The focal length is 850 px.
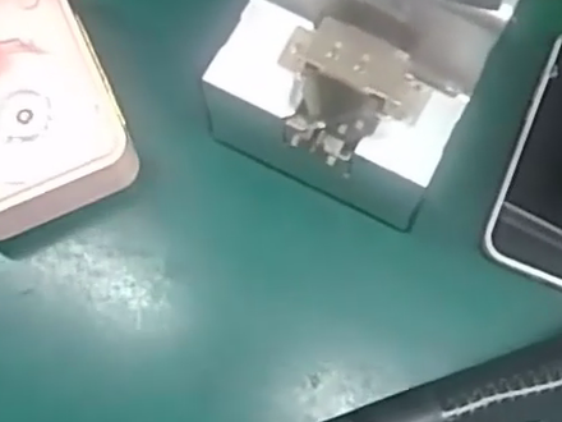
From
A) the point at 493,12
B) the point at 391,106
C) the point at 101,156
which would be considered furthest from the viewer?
the point at 101,156

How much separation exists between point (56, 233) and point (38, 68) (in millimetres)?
92

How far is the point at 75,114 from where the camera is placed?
449mm

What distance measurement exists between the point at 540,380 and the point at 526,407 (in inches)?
0.60

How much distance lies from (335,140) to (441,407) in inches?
5.56

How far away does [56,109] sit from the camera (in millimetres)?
450

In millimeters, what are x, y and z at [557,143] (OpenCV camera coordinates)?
(157, -38, 473)

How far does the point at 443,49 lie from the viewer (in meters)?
0.41

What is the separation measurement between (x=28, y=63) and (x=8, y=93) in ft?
0.07

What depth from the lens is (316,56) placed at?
0.40m

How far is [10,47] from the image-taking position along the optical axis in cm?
45.5

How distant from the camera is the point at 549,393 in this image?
0.42 m

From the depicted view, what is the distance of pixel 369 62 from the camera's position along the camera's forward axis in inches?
15.49

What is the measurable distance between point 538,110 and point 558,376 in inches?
6.00

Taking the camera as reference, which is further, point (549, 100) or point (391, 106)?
point (549, 100)

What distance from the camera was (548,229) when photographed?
0.46 m

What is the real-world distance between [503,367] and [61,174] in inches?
9.59

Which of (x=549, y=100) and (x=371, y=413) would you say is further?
(x=549, y=100)

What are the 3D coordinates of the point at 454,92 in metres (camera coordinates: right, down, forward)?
(0.084, -0.058, 0.408)

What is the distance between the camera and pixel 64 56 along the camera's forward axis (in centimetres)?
46.0

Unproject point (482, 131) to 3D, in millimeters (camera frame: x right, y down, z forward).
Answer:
(117, -46, 487)

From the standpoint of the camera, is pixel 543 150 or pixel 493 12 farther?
pixel 543 150

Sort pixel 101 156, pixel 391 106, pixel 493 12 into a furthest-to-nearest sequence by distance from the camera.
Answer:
pixel 101 156 → pixel 391 106 → pixel 493 12
